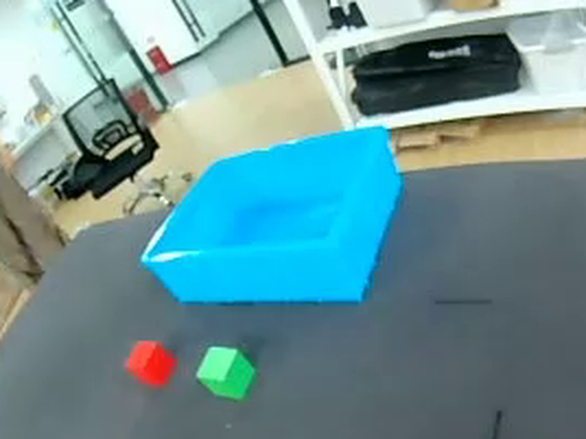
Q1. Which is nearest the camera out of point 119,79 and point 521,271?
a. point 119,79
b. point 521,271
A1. b

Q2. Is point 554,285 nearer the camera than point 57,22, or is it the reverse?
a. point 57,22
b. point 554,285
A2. b

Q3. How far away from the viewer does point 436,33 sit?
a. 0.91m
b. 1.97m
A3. b

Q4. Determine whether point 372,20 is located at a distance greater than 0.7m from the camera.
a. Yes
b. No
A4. a

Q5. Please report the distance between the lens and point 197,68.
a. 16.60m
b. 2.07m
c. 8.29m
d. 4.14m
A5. d

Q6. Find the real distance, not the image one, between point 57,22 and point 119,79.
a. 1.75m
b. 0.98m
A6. b

